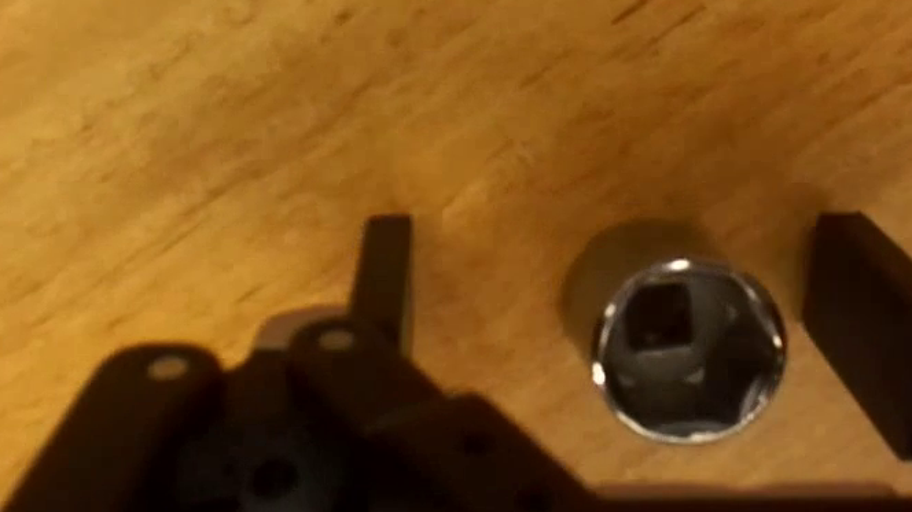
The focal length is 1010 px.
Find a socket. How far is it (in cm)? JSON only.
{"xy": [690, 350], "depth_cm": 14.6}
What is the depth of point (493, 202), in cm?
15.8
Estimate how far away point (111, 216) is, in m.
0.16
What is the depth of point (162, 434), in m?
0.10
